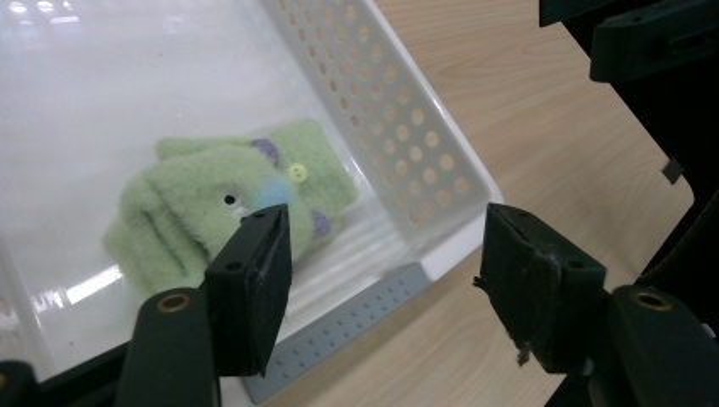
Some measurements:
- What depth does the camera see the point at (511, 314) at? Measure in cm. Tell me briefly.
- The point at (511, 314) has a depth from the camera of 8.4cm.
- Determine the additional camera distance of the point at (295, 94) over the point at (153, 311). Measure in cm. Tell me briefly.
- Behind the point at (153, 311), at a greater camera distance, sits the point at (295, 94), by 19.8cm.
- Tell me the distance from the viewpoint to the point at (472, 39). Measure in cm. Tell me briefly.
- The camera sees the point at (472, 39) at a depth of 38.9cm.
